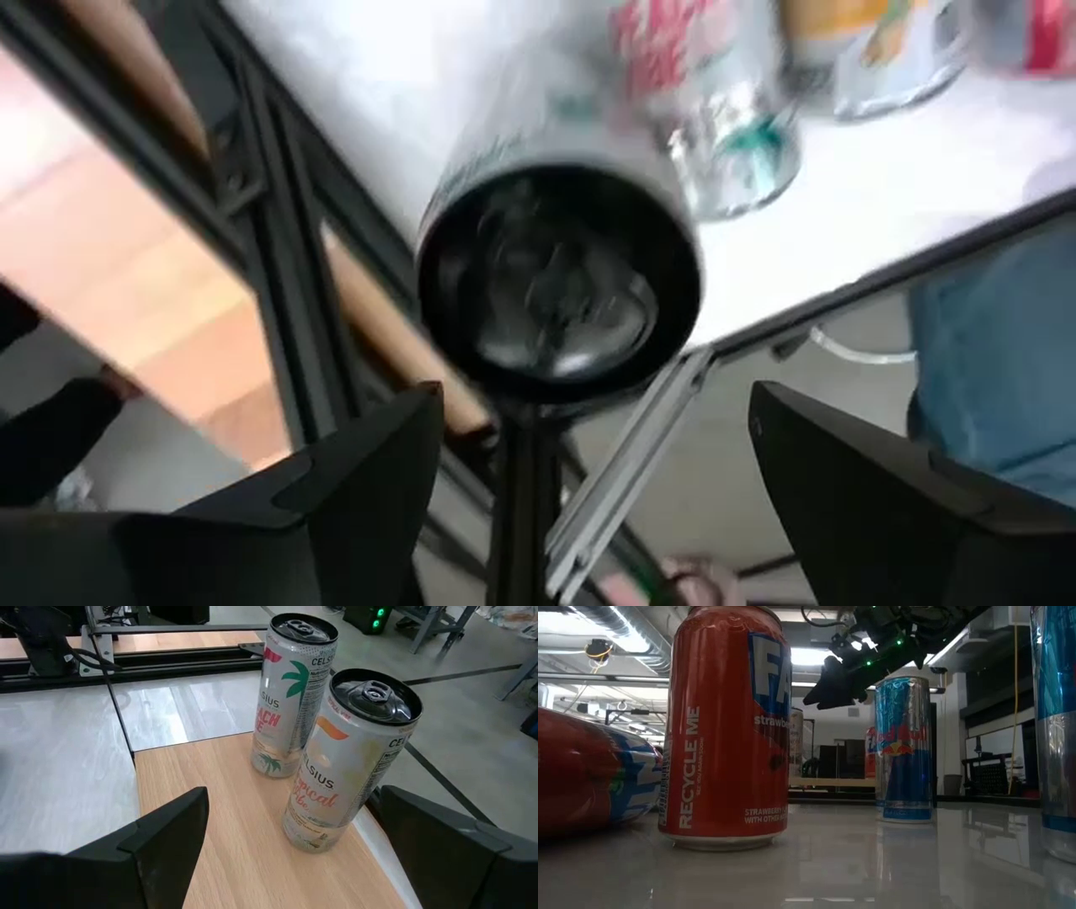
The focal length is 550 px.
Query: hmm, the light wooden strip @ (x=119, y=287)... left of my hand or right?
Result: Left.
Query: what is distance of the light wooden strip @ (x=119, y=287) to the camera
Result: 11.3 in.
